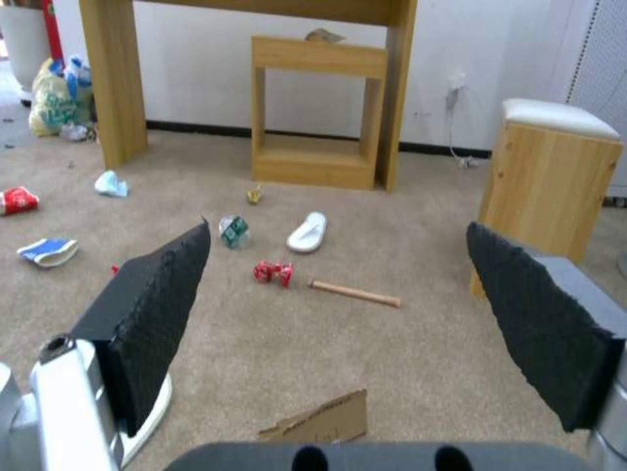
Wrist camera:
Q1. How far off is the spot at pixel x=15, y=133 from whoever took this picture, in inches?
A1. Its depth is about 69.8 in.

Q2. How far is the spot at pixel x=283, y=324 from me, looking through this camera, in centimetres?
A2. Around 79.4 cm.

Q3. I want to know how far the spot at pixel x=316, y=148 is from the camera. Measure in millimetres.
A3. I'd say 1679 mm.

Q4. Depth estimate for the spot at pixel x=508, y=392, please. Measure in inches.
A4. About 27.0 in from the camera.

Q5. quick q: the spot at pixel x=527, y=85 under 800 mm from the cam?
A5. No.

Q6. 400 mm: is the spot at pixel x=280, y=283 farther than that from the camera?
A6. Yes.

